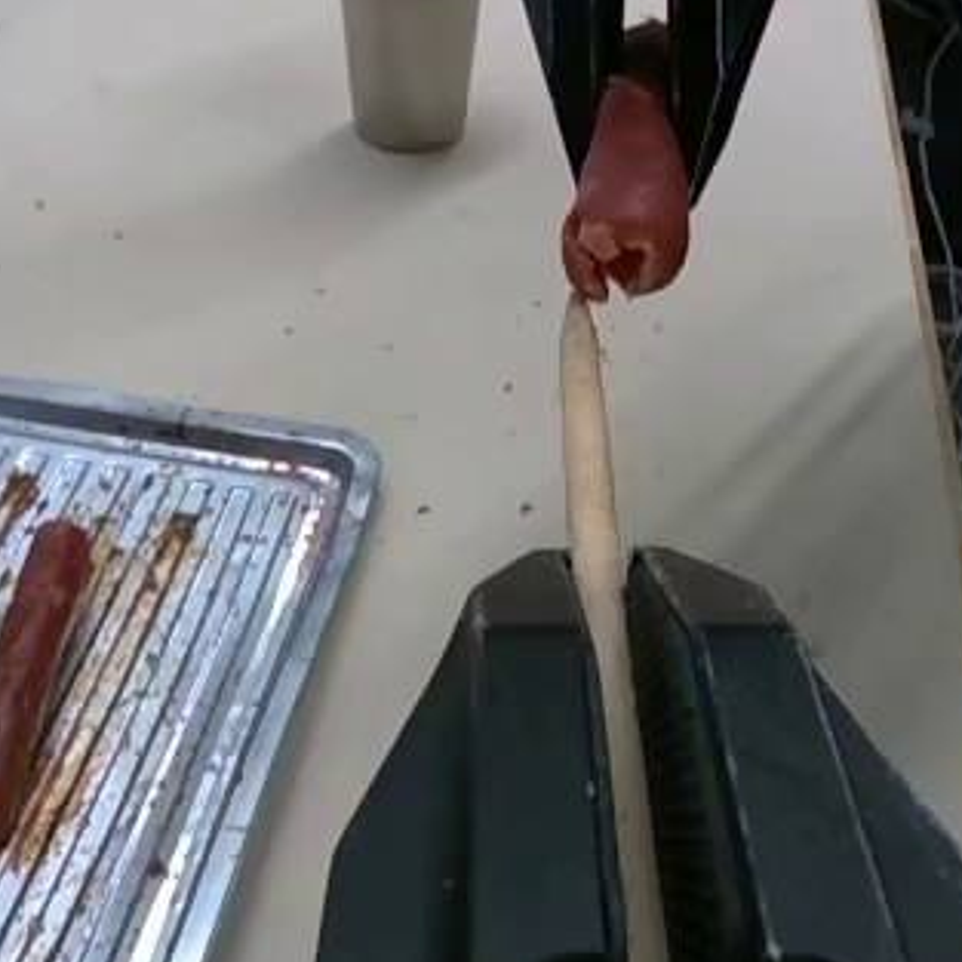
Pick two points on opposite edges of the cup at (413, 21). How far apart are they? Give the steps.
Physical size ≈ 5.1 cm
Opposite edges: (345, 29), (477, 14)
Size in pixels = √((477 - 345)² + (29 - 14)²) = 133 px
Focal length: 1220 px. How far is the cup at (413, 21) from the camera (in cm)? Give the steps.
Depth = focal length × physical size / size in pixels = 1220 × 5.1 / 133 = 46.8 cm
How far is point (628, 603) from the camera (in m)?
0.092
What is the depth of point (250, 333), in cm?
39.7
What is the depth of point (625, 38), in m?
0.174
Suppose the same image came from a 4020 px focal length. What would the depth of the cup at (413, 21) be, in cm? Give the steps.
Depth = focal length × physical size / size in pixels = 4020 × 5.1 / 133 = 154.2 cm
